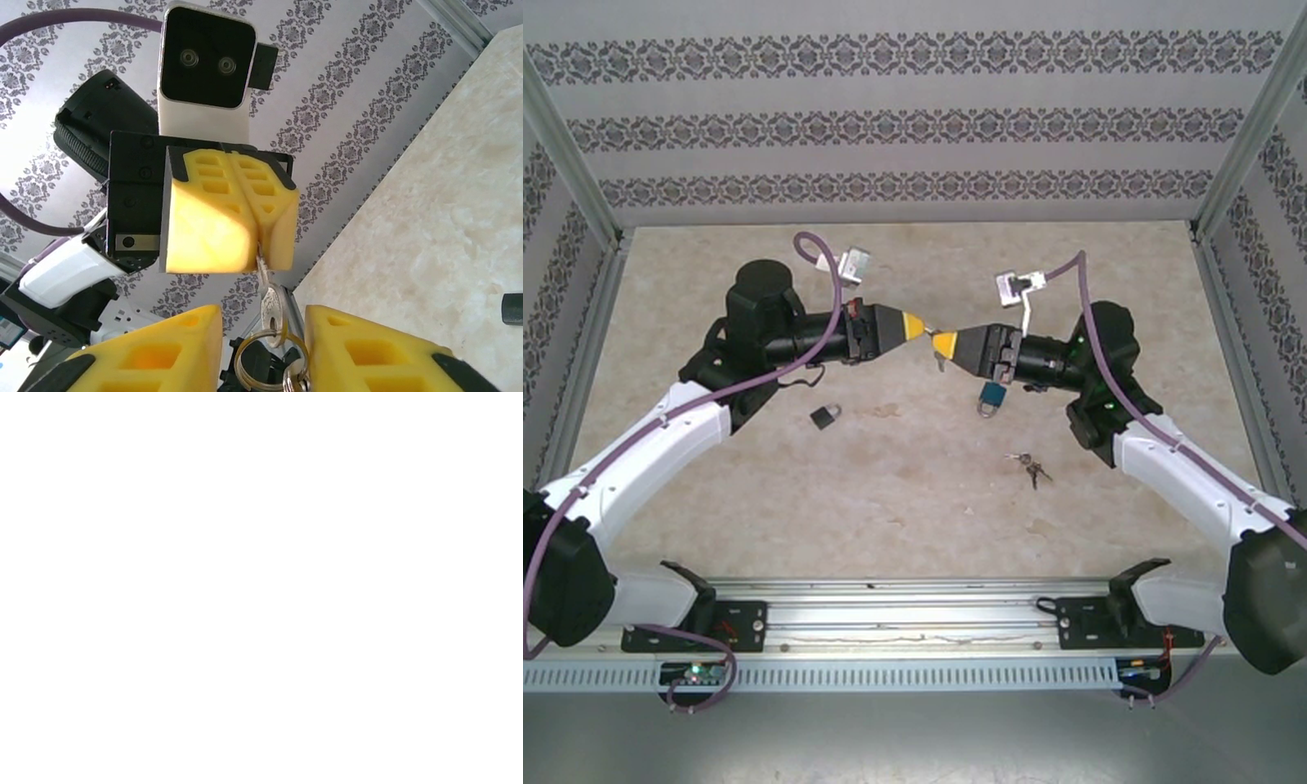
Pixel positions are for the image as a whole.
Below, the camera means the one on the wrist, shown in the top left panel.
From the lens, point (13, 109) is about 651 mm away.
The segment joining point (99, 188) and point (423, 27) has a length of 805 mm.
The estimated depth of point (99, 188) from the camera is 711 mm.
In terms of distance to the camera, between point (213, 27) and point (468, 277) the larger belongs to point (468, 277).
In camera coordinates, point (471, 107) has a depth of 583 mm.
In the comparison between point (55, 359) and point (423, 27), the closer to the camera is point (55, 359).
